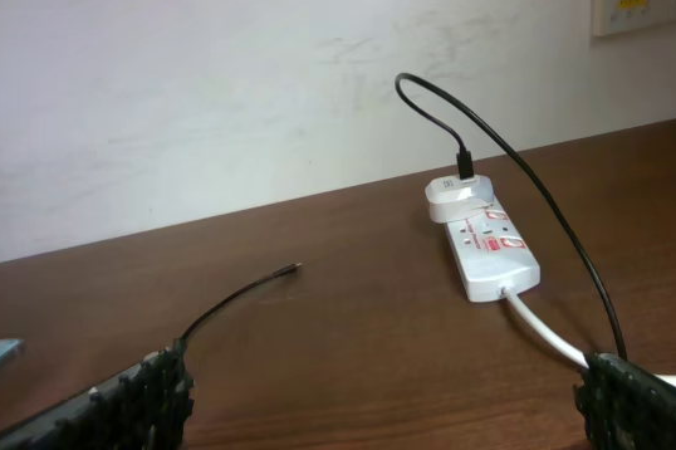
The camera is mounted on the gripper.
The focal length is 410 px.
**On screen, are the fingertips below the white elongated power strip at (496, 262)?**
Yes.

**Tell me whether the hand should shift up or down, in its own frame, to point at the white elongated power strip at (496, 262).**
Go down.

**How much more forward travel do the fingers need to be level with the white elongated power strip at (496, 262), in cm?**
Something like 23.7 centimetres.

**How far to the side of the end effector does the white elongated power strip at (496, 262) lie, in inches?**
Estimate: 3.7 inches right.

